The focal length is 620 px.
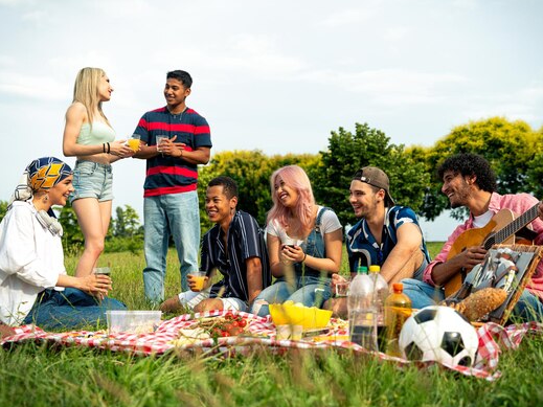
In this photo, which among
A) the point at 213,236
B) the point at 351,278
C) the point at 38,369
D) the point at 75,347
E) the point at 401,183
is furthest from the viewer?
the point at 401,183

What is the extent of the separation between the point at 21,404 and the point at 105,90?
439 centimetres

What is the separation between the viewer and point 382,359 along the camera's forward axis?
323cm

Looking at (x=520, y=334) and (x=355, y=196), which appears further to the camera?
(x=355, y=196)

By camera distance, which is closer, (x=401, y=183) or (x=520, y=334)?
(x=520, y=334)

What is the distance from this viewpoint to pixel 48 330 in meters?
4.98

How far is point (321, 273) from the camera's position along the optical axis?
549 centimetres

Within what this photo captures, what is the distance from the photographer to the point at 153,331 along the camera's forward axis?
4.70 meters

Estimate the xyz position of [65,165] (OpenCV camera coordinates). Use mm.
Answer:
(-1735, -318, 5304)

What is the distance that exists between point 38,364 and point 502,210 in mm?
3498

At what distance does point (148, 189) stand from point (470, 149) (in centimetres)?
3377

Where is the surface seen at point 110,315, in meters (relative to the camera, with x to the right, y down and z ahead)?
(-1.15, 0.80, 4.47)

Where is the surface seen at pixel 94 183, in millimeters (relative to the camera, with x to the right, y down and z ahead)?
(-1816, -204, 6460)

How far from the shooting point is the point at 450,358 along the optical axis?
3.22 metres

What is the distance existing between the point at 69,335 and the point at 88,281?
84cm

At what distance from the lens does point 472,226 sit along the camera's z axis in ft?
17.2

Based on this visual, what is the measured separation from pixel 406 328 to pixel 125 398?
1.55m

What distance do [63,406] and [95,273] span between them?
2.56 m

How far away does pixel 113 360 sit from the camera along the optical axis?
3.50 meters

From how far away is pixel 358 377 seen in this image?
116 inches

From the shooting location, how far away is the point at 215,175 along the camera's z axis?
3603 centimetres

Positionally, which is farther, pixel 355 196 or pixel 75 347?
pixel 355 196

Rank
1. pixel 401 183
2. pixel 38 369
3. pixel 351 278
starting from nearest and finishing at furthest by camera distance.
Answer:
pixel 38 369 < pixel 351 278 < pixel 401 183
